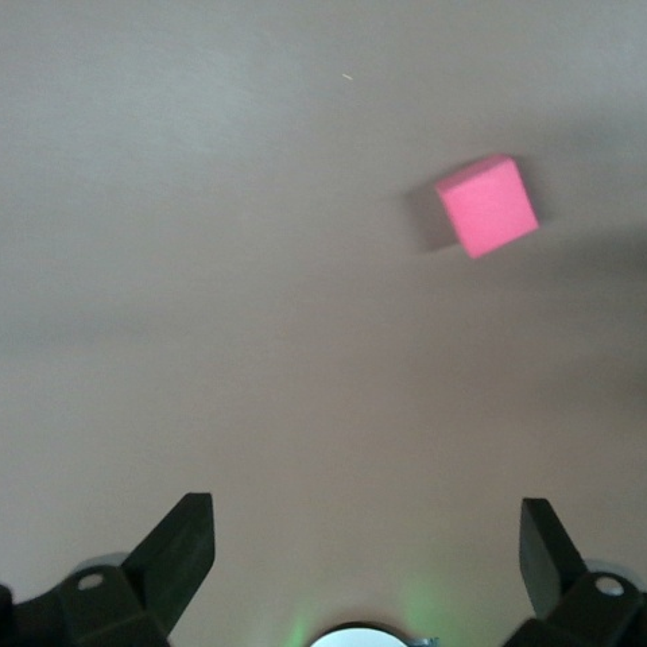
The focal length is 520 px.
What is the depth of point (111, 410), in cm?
53.9
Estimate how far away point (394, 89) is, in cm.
43.2
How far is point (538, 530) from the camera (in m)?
0.130
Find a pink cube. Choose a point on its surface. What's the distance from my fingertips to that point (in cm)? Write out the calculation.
Where the fingertips would meet: pixel (367, 526), depth ~ 16.4 cm
Pink cube: pixel (484, 198), depth ~ 41.0 cm
Ahead = object depth - fingertip depth = 41.0 - 16.4 = 24.6 cm
Right of the fingertips ~ 7.6 cm
Down from the fingertips ~ -16.5 cm
Distance = sqrt(ahead**2 + right**2 + down**2) = sqrt(24.6**2 + 7.6**2 + (-16.5)**2) = 30.6 cm
